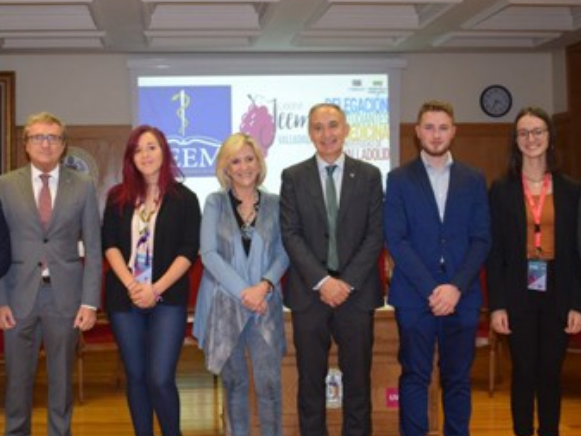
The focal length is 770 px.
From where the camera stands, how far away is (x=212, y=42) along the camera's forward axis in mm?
8063

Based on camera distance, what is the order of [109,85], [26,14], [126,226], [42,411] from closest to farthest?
[126,226] < [42,411] < [26,14] < [109,85]

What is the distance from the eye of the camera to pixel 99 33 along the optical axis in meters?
7.50

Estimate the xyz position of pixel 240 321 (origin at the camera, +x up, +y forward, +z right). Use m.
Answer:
(-0.45, 3.36, -0.22)

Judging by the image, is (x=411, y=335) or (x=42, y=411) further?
(x=42, y=411)

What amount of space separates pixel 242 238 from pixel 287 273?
0.92 ft

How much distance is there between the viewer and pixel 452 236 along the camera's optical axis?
10.9ft

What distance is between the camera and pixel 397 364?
391 centimetres

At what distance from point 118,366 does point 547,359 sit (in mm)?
3209

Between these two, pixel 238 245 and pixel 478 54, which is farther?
pixel 478 54

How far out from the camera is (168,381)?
3304 millimetres

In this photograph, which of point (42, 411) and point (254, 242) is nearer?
point (254, 242)

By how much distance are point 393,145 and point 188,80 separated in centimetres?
246

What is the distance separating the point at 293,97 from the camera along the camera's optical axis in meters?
8.78

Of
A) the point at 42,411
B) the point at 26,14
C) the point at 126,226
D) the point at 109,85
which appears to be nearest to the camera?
the point at 126,226

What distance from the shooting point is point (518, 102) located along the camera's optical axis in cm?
952

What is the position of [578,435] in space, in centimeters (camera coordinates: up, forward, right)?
(-120, 450, 158)

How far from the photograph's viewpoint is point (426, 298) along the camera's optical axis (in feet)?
10.8

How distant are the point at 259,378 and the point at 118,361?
8.65ft

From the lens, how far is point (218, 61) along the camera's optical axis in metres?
8.57

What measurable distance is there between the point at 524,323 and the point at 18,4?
16.9ft

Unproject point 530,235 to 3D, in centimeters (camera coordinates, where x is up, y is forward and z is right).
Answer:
(-7, 334, 99)

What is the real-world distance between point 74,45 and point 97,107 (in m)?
0.87
